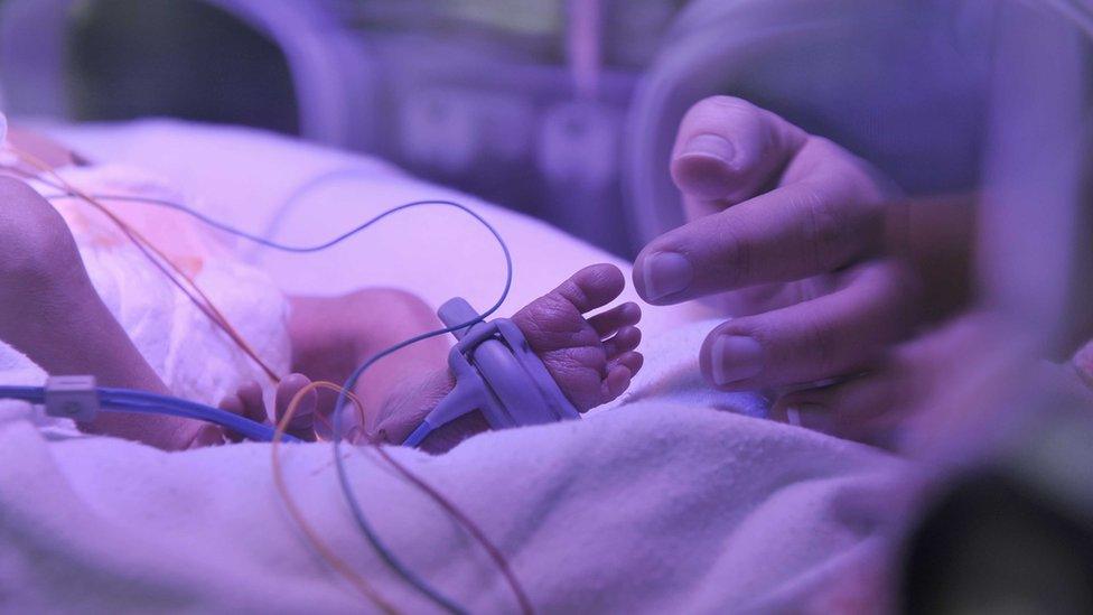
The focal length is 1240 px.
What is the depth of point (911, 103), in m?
0.30
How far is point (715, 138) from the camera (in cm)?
28.3
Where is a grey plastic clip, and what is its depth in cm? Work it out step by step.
Pixel: (495, 378)
Opposite edges: (437, 313), (576, 418)
Span in the image = sqrt((576 - 437)^2 + (418 - 313)^2) = 174 px
Real span: about 4.0 cm
Depth = focal length * real span / span in the image = 1240 * 4.0 / 174 = 28.5 cm
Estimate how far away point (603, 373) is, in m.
0.29
